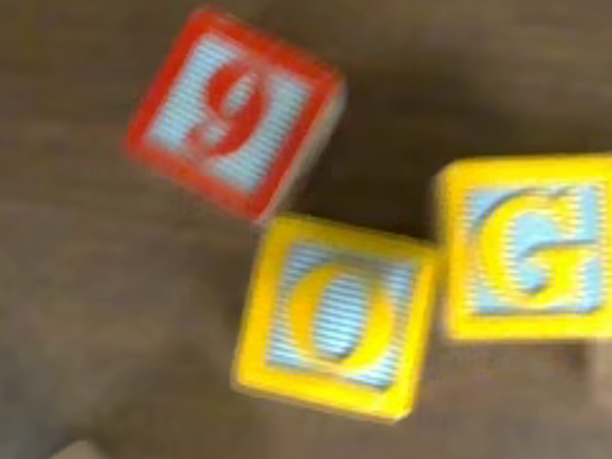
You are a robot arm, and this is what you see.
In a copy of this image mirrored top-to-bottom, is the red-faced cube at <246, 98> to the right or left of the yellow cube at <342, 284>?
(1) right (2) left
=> (2)
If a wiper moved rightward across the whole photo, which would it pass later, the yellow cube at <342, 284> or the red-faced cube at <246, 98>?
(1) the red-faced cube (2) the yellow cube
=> (2)
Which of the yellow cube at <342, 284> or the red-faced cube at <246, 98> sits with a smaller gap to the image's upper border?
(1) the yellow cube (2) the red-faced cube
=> (2)
